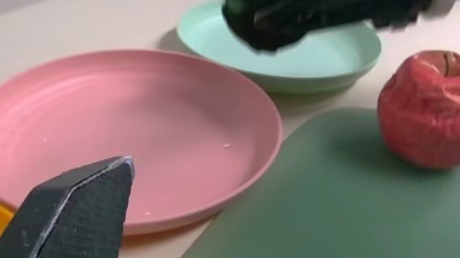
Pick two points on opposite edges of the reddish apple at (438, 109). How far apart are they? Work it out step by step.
Actual span ≈ 7.5 cm
Endpoints: (438, 51), (438, 168)
Apparent span = 168 - 51 = 117 px
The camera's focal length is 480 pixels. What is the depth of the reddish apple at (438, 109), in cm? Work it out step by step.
Depth = focal length · actual span / apparent span = 480 · 7.5 / 117 = 30.8 cm
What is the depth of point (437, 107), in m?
0.281
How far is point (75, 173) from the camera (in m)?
0.084
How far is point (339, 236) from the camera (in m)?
0.260
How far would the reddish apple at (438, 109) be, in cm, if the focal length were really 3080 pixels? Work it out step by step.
Depth = focal length · actual span / apparent span = 3080 · 7.5 / 117 = 197.4 cm
